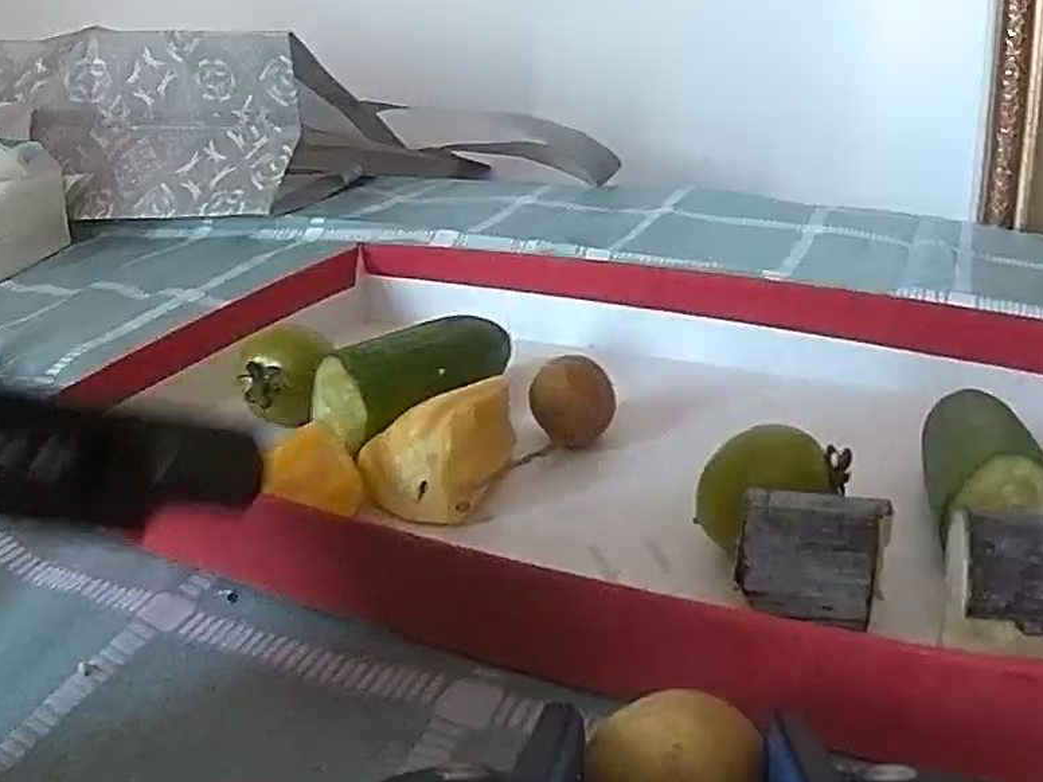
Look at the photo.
Q1. Compared to the red tray at [1014, 722], is the brown fruit at [573, 394] more to the left or to the right in this photo?
Options: right | left
A1. left

Q2. Suppose the red tray at [1014, 722] doesn't move. Would the brown fruit at [573, 394] have to travel farther from the camera or closer to the camera to reach it?
Options: closer | farther
A2. closer

Q3. Please say whether the brown fruit at [573, 394] is too wide for gripper fingers that open to 6 centimeters.
Options: Yes | No
A3. No

Q4. Up or down: where is the brown fruit at [573, 394] in the image relative to the red tray at [1014, 722]?
Options: up | down
A4. up

